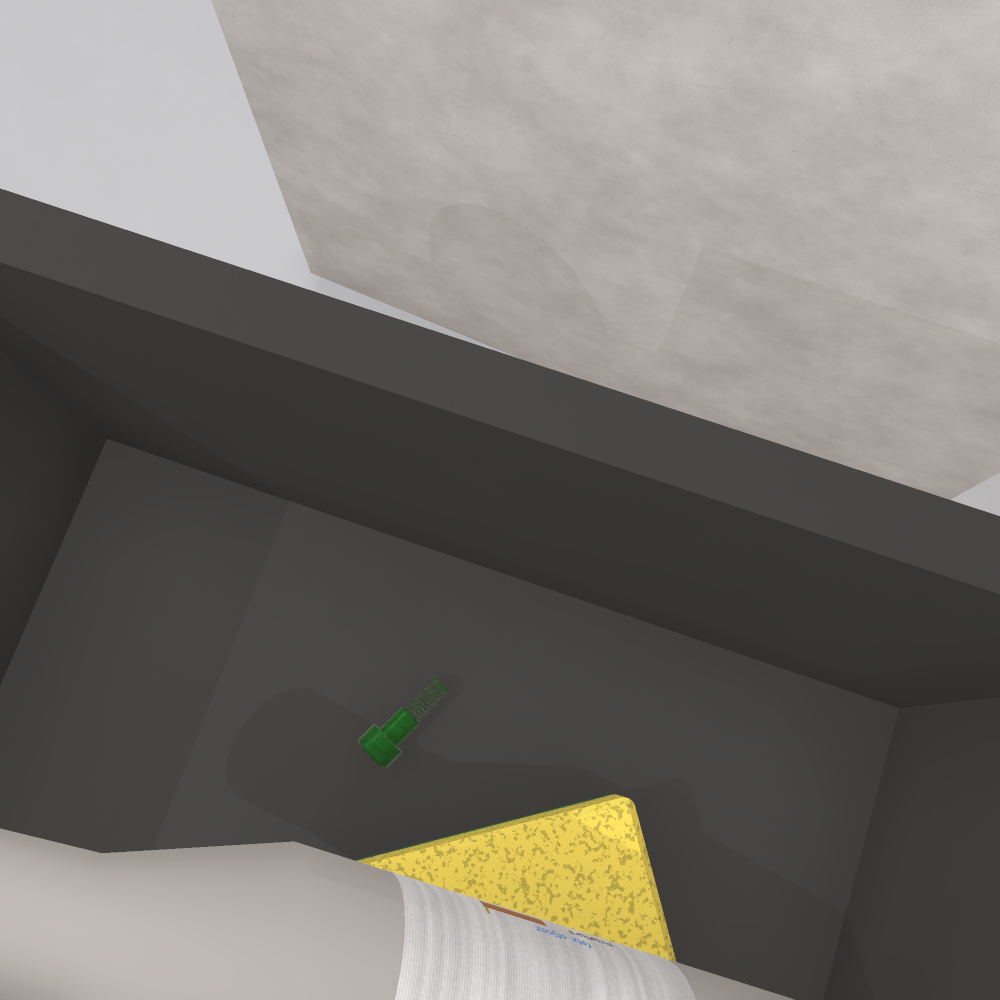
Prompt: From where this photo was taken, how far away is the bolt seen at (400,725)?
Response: 35.2 cm

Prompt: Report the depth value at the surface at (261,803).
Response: 35.6 cm

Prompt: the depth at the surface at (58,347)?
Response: 27.0 cm

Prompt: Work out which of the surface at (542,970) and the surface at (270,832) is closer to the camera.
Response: the surface at (542,970)

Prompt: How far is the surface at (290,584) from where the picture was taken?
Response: 37.1 cm

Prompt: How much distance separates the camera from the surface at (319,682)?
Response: 36.5 cm

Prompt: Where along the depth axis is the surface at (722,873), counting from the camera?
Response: 35.3 cm

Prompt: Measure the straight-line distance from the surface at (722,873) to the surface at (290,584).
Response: 16.3 cm

